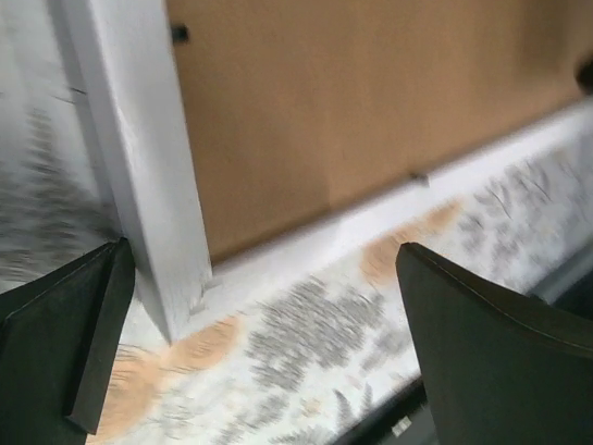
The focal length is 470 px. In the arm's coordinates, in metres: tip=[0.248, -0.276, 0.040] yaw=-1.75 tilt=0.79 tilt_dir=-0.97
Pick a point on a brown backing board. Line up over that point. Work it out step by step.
Brown backing board: pixel (392, 37)
Spot straight below the gripper: (224, 221)
Gap right in the picture: about 0.077 m
Gap up in the picture: about 0.062 m
Picture right, in the arm's axes = (cos(yaw), sin(yaw)) = (cos(-1.75), sin(-1.75)) = (-0.178, -0.984)
Picture up, in the arm's axes = (-sin(yaw), cos(yaw)) = (0.984, -0.178)
Move = gap right * picture right + gap up * picture up = 0.077 * (-0.178, -0.984) + 0.062 * (0.984, -0.178) = (0.047, -0.087) m
New position = tip + move = (0.248, -0.276) + (0.047, -0.087) = (0.295, -0.363) m
Distance to move = sqrt(0.047^2 + (-0.087)^2) = 0.099 m
Already lined up (within 0.02 m)? 0.099 >= 0.02, so no
